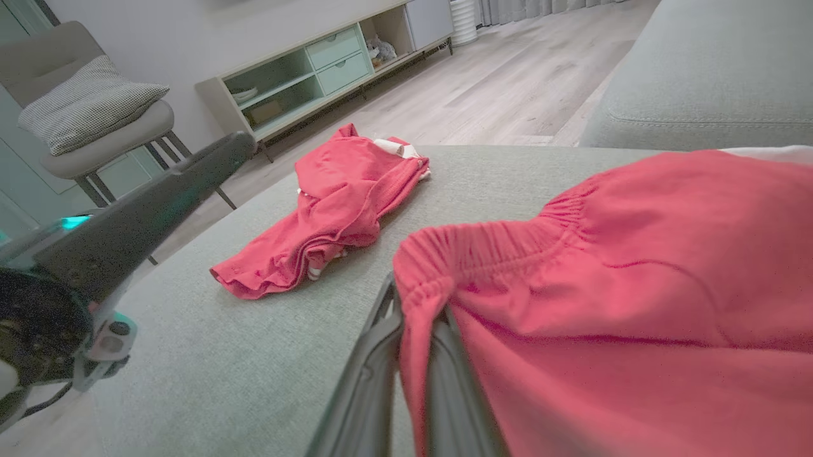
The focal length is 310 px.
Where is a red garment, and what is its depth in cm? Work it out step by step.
Position in the image: (357, 179)
Opposite edges: (258, 297), (378, 148)
Apparent size = sqrt((378 - 258)^2 + (297 - 148)^2) = 191 px
True size: about 18.5 cm
Depth = focal length * true size / apparent size = 310 * 18.5 / 191 = 30.0 cm
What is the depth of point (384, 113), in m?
1.953
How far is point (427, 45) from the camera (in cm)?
243.8
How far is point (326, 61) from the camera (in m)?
1.936
